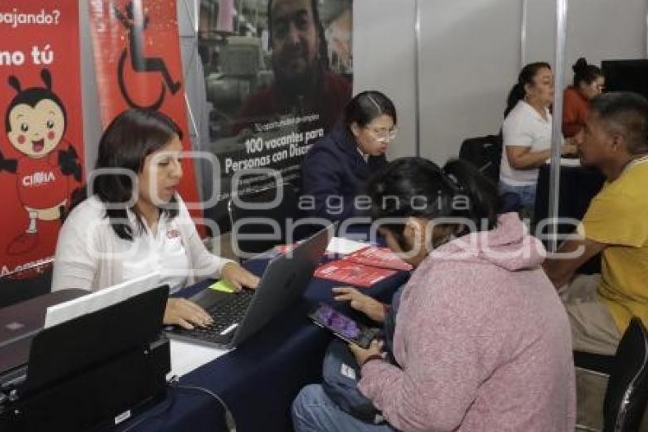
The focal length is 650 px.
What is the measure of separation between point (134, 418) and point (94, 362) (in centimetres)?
17

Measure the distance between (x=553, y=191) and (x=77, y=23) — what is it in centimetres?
203

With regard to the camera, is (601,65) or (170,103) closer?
(170,103)

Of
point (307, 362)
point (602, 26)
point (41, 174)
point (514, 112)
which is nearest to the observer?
point (307, 362)

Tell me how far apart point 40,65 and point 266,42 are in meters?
1.79

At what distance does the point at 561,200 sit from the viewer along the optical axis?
316cm

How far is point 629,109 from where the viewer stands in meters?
2.13

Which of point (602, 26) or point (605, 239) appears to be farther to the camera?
point (602, 26)

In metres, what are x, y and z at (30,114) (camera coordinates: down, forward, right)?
(-0.38, 2.43, -1.10)

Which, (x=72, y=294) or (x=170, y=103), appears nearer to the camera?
(x=72, y=294)

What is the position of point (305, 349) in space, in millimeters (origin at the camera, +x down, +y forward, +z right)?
(316, 1546, -44)

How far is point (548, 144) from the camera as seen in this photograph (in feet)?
12.0

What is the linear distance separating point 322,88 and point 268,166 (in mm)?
875

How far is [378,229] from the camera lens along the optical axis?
135cm

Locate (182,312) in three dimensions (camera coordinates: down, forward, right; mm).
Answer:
(231, 1561, -339)

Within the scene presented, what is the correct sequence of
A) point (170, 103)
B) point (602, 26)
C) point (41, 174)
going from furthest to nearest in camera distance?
point (602, 26) → point (170, 103) → point (41, 174)

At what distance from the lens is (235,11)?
146 inches

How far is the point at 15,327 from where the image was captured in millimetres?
1144

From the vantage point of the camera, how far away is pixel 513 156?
11.9ft

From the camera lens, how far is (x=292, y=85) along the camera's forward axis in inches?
169

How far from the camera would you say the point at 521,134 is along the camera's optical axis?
11.9 feet

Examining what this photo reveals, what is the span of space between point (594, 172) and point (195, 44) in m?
2.11

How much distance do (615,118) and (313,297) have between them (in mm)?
1170
